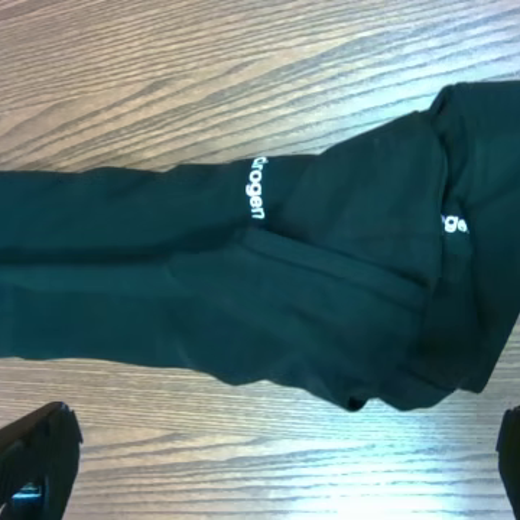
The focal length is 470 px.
### does the garment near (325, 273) fall within 10 centimeters of gripper tips
A) Yes
B) No
B)

